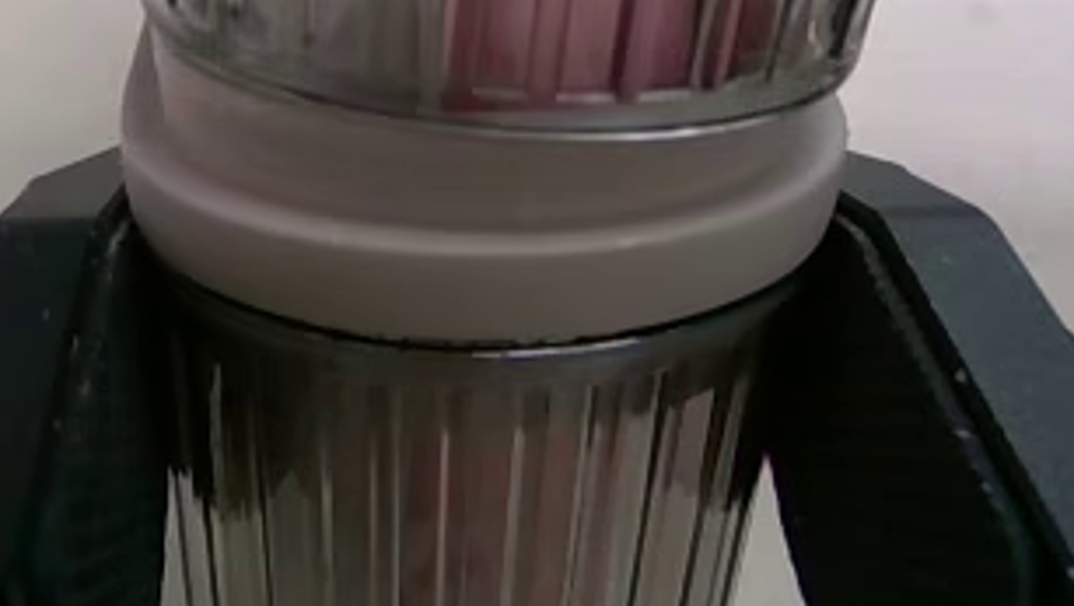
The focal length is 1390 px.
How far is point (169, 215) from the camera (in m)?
0.073
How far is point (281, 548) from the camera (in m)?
0.081
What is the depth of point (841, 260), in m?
0.075
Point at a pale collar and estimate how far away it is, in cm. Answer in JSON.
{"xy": [477, 218], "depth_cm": 6.7}
